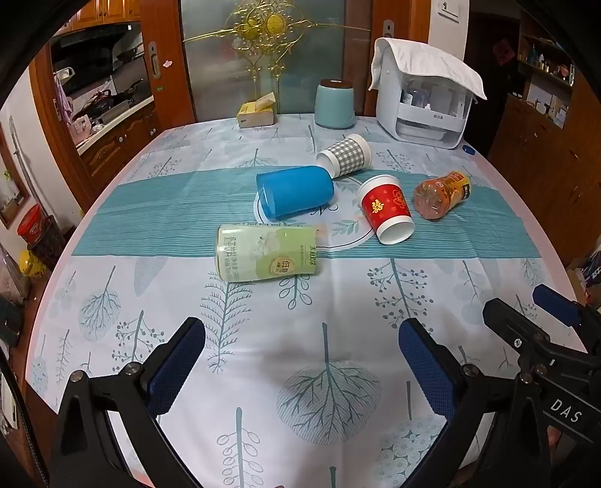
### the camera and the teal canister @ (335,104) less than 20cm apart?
No.

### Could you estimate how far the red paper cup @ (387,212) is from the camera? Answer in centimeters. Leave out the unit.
27.4

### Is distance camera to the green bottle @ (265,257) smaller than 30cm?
Yes.

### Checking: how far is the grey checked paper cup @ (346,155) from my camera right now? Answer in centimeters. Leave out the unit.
36.6

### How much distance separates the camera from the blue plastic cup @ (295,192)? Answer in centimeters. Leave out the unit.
30.3

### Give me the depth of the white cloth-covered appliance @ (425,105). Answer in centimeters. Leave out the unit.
44.4

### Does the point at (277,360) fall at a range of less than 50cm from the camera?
Yes.

